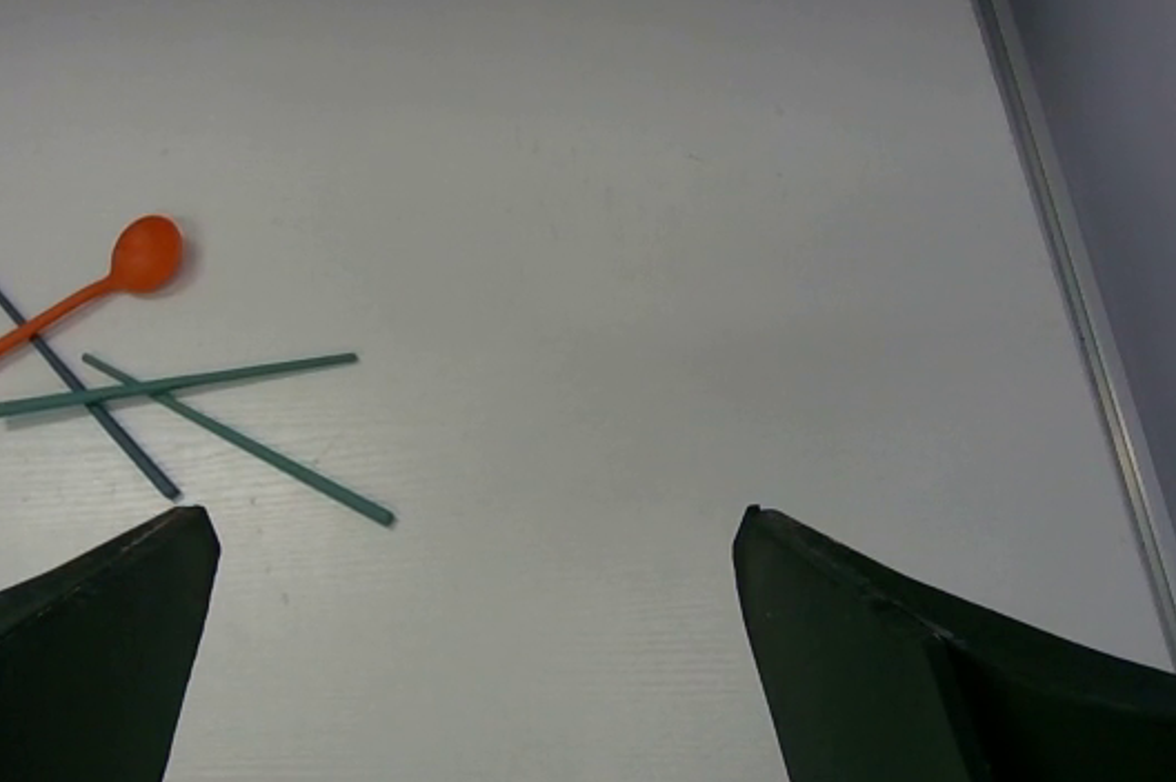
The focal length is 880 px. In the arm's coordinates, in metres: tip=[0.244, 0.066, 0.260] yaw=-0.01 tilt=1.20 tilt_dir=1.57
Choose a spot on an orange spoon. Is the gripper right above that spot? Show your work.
Orange spoon: at (147, 254)
Spot straight below the gripper: (492, 649)
Error right in the picture ≈ -0.177 m
Error up in the picture ≈ 0.198 m
Picture right, in the arm's axes = (cos(yaw), sin(yaw)) = (cos(-0.01), sin(-0.01)) = (1.000, -0.010)
Picture up, in the arm's axes = (-sin(yaw), cos(yaw)) = (0.010, 1.000)
Move = error right * picture right + error up * picture up = -0.177 * (1.000, -0.010) + 0.198 * (0.010, 1.000) = (-0.175, 0.200) m
Goal = tip + move = (0.244, 0.066) + (-0.175, 0.200) = (0.069, 0.266) m
Length of the move = sqrt((-0.175)^2 + 0.200^2) = 0.266 m
Lined up (within 0.02 m)? 0.266 >= 0.02, so no
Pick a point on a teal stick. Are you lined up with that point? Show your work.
Teal stick: at (172, 403)
Spot straight below the gripper: (492, 649)
Error right in the picture ≈ -0.161 m
Error up in the picture ≈ 0.121 m
Picture right, in the arm's axes = (cos(yaw), sin(yaw)) = (cos(-0.01), sin(-0.01)) = (1.000, -0.010)
Picture up, in the arm's axes = (-sin(yaw), cos(yaw)) = (0.010, 1.000)
Move = error right * picture right + error up * picture up = -0.161 * (1.000, -0.010) + 0.121 * (0.010, 1.000) = (-0.160, 0.123) m
Goal = tip + move = (0.244, 0.066) + (-0.160, 0.123) = (0.084, 0.189) m
Length of the move = sqrt((-0.160)^2 + 0.123^2) = 0.202 m
Lined up (within 0.02 m)? 0.202 >= 0.02, so no
